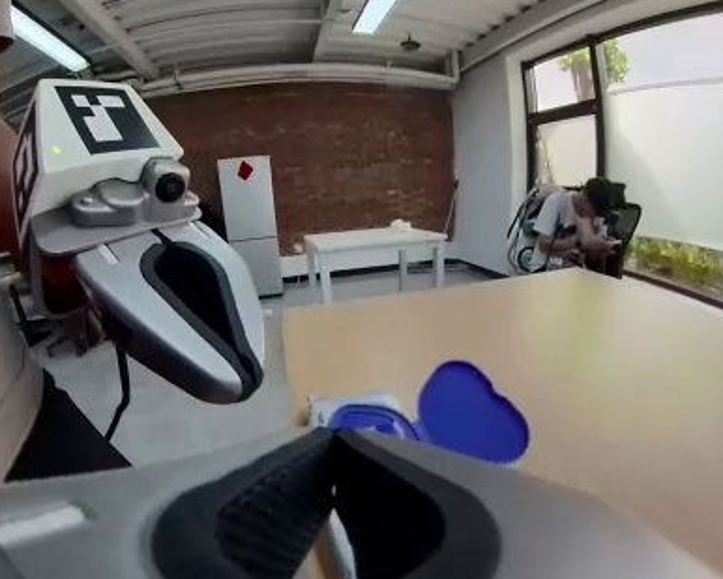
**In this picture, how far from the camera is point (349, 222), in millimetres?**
3809 millimetres

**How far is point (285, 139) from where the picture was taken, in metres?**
3.247 metres

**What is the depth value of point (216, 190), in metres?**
3.187 metres

